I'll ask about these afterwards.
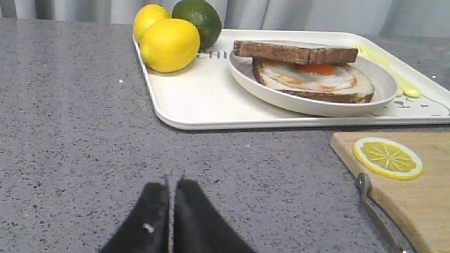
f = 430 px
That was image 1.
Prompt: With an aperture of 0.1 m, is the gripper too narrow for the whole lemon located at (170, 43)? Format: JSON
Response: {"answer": false}

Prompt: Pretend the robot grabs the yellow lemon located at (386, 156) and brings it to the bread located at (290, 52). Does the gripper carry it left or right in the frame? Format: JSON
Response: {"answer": "left"}

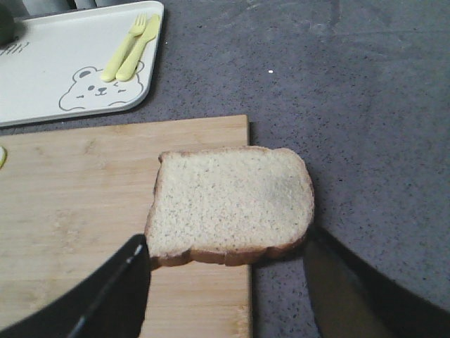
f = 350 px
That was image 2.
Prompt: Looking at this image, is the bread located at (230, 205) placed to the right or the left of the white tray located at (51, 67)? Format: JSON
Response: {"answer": "right"}

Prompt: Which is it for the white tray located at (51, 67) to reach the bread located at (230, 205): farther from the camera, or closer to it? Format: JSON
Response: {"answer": "closer"}

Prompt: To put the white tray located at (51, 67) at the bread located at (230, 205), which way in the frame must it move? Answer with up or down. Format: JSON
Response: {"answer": "down"}

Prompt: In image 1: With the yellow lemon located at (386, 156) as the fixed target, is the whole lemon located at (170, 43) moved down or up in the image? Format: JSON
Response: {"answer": "down"}

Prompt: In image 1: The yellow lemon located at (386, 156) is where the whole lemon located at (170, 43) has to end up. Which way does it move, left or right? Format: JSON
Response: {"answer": "right"}

